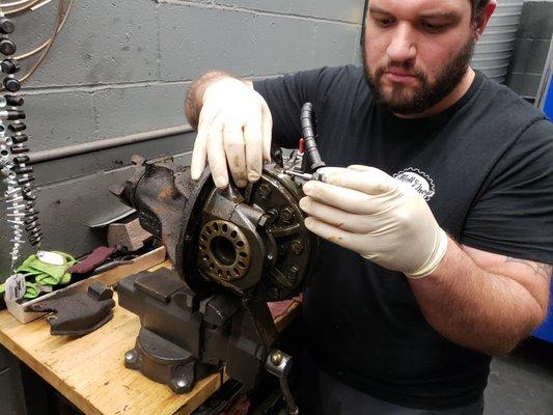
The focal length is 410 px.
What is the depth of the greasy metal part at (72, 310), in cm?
93.9
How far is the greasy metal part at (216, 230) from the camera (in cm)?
67.9
